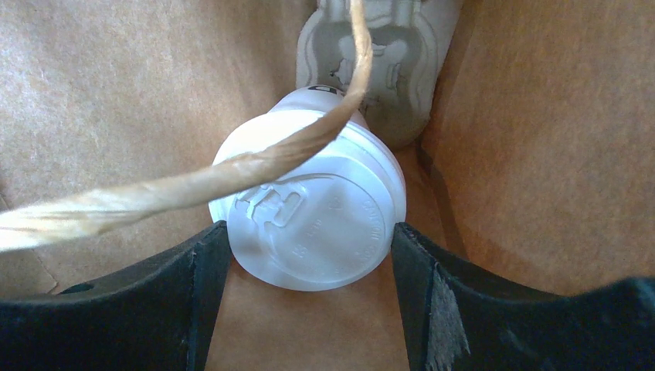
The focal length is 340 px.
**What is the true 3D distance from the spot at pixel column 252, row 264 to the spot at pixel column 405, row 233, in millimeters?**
They're about 71 millimeters apart.

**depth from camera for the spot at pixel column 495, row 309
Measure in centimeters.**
Depth: 6.0 centimeters.

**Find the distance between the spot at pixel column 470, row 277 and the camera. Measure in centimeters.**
Maybe 8.4 centimeters.

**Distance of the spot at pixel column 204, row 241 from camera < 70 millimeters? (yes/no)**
No.

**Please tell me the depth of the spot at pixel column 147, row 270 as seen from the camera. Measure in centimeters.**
8.7 centimeters or so.

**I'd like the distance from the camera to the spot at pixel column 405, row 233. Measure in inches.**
It's 5.0 inches away.

